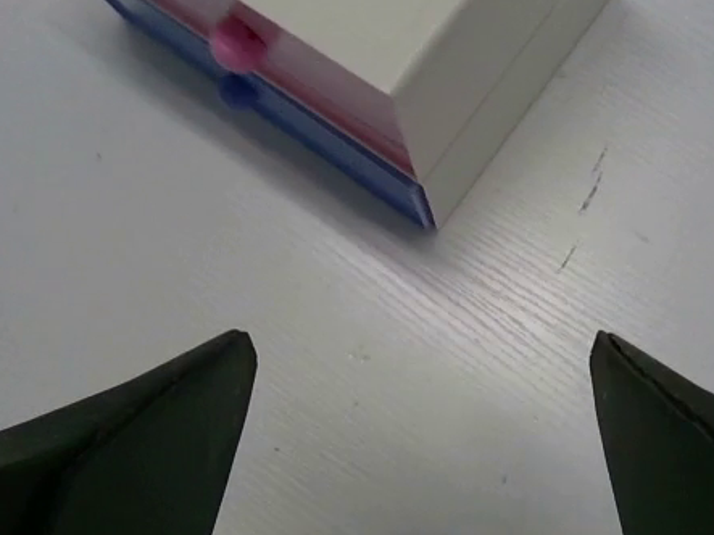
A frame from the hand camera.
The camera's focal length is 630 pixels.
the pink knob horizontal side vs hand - left
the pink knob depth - 213 mm
